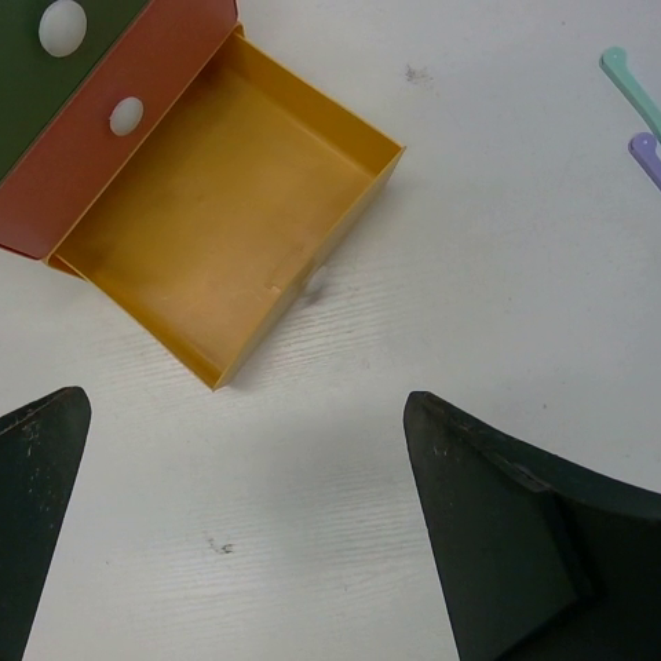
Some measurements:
Input: With respect to the purple curler, does a leftward slide of the gripper in the camera image move it away from it or toward it?
Output: away from it
Input: Suppose the white knob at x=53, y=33 gets towed away from the purple curler. Which side of the white knob is at the back, right or left?
Output: right
Input: Comparing closeness to the camera, which of these claims is accurate: the purple curler is nearer or the white knob is nearer?
Output: the white knob is nearer
Input: Assuming x increases rightward, does the white knob have a larger x-coordinate than the image's centre pixel?
Output: no
Input: If the rule is 'grab the white knob unless it is closer to the camera than the purple curler', should the white knob be grabbed?
Output: no
